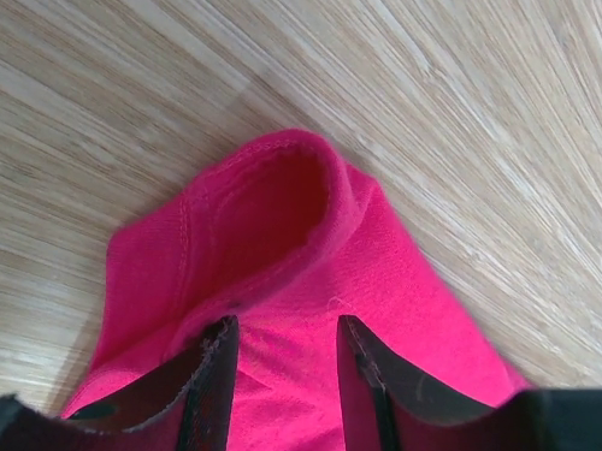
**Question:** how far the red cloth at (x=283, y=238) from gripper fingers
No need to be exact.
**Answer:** 3 cm

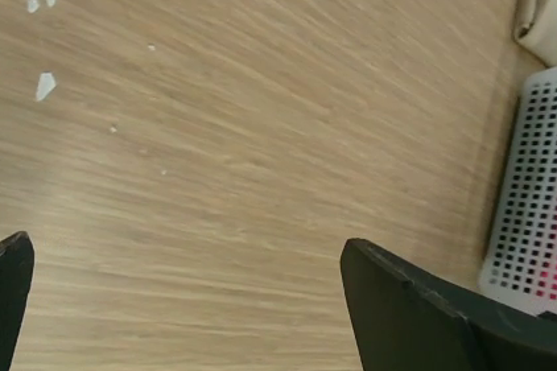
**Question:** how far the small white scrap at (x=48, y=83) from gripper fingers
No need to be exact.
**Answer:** 17 cm

